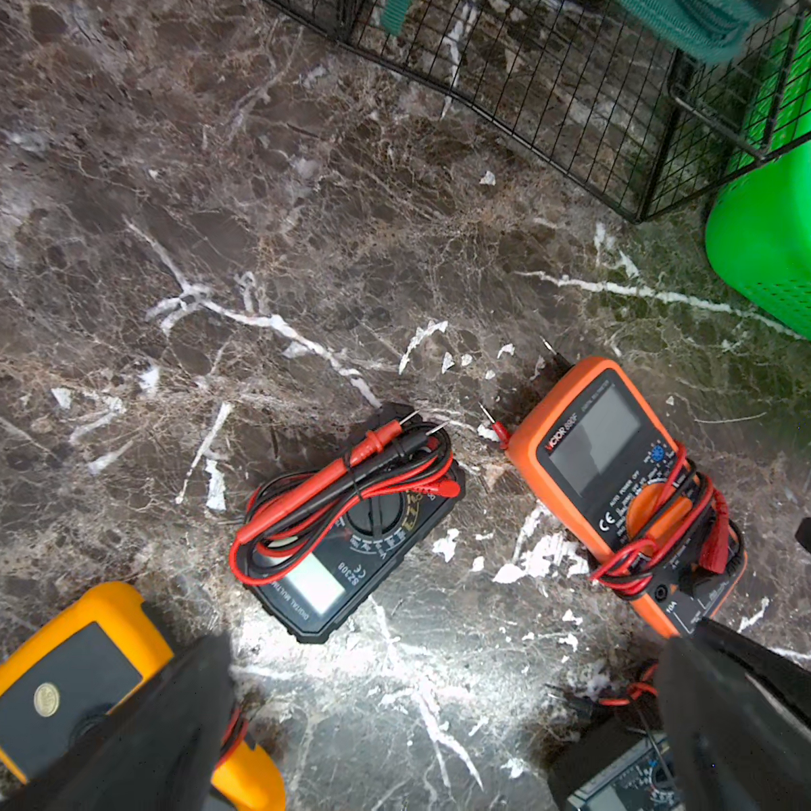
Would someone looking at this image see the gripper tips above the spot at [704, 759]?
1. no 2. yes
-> 2
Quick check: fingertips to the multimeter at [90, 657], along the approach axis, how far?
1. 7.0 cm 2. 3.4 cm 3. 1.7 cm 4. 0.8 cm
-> 1
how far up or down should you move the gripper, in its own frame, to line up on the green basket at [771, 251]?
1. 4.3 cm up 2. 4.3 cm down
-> 1
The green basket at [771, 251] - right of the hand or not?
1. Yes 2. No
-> 1
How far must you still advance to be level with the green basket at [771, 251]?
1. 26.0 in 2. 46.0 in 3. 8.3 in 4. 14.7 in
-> 3
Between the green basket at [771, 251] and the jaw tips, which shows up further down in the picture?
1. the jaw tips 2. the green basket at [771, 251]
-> 1
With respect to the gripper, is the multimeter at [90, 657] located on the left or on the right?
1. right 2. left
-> 2
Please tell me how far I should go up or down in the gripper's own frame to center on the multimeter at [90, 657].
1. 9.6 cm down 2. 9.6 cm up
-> 1
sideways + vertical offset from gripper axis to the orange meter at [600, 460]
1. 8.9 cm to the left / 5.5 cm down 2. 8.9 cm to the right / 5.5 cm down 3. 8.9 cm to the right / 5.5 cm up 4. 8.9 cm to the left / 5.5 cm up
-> 2
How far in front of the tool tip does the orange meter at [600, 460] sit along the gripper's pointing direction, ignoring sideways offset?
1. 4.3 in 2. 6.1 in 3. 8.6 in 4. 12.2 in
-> 2
